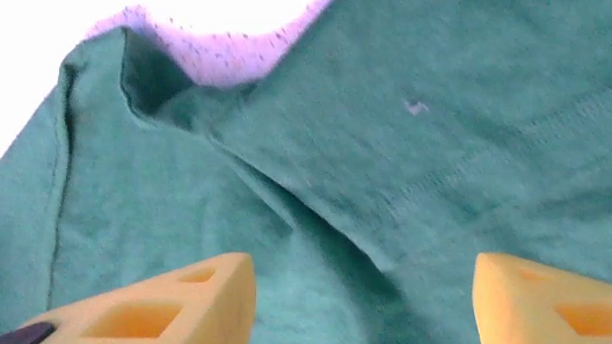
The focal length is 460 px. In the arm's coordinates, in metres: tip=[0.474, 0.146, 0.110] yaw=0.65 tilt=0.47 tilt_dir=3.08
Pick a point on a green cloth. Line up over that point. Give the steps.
Green cloth: at (508, 89)
Where the gripper would land: (448, 158)
Offset right in the picture ≈ 0.022 m
Offset up in the picture ≈ 0.027 m
Picture right, in the arm's axes = (cos(yaw), sin(yaw)) = (cos(0.65), sin(0.65)) = (0.796, 0.605)
Picture up, in the arm's axes = (-sin(yaw), cos(yaw)) = (-0.605, 0.796)
Move = offset right × picture right + offset up × picture up = 0.022 × (0.796, 0.605) + 0.027 × (-0.605, 0.796) = (0.001, 0.035) m
Goal = tip + move = (0.474, 0.146) + (0.001, 0.035) = (0.475, 0.181) m
Distance to move = √(0.001² + 0.035²) = 0.035 m
Lined up to begin with (within 0.02 m)? 0.035 ≥ 0.02, so no
